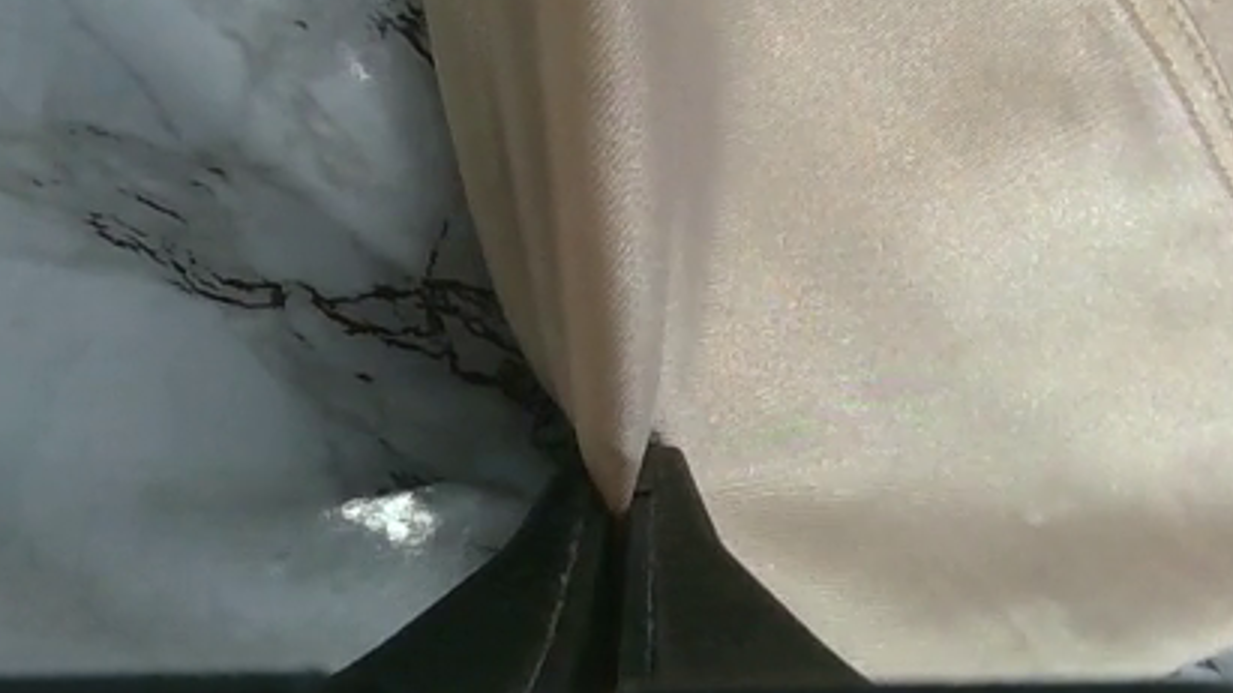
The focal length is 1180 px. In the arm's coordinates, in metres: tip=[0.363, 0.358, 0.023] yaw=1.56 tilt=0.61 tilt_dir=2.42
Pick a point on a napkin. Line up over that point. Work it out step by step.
Napkin: at (967, 133)
Going straight down, the gripper lands at: (602, 445)
Offset right in the picture ~ 0.056 m
Offset up in the picture ~ 0.035 m
Picture right, in the arm's axes = (cos(yaw), sin(yaw)) = (cos(1.56), sin(1.56)) = (0.011, 1.000)
Picture up, in the arm's axes = (-sin(yaw), cos(yaw)) = (-1.000, 0.011)
Move = offset right * picture right + offset up * picture up = 0.056 * (0.011, 1.000) + 0.035 * (-1.000, 0.011) = (-0.034, 0.056) m
Target = tip + move = (0.363, 0.358) + (-0.034, 0.056) = (0.329, 0.414) m
Distance to move = sqrt((-0.034)**2 + 0.056**2) = 0.066 m
Lined up to begin with (within 0.02 m)? 0.066 >= 0.02, so no
